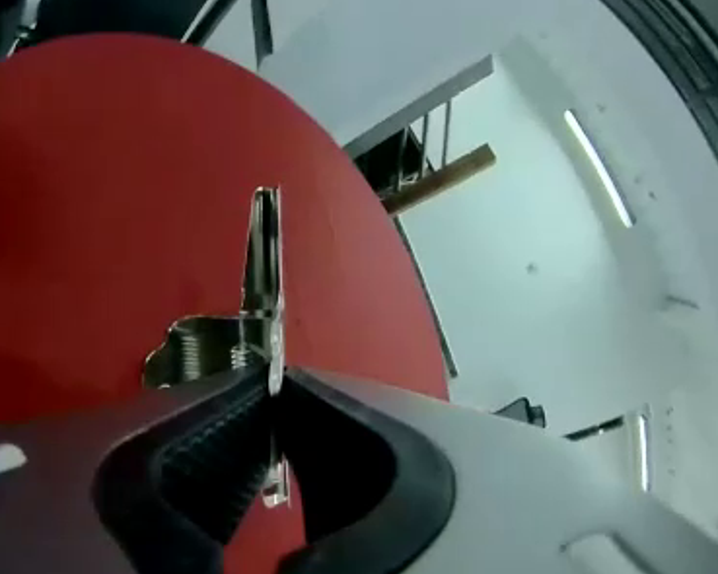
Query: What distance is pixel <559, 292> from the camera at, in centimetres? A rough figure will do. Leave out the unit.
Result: 294
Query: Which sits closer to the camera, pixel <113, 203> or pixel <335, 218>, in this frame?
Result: pixel <113, 203>
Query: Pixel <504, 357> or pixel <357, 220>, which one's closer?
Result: pixel <357, 220>
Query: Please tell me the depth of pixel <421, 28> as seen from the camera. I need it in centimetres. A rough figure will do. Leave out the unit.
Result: 74
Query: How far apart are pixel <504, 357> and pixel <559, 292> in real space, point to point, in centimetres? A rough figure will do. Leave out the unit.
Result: 88
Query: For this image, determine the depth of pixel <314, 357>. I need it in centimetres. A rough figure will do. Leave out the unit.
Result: 36
